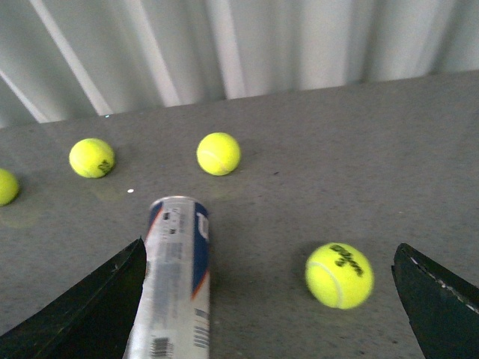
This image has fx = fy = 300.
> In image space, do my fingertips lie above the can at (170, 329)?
yes
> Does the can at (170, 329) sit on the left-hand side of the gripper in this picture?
yes
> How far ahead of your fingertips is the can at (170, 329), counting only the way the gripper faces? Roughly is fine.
10 centimetres
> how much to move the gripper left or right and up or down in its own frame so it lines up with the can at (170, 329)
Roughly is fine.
7 centimetres to the left, then 19 centimetres down
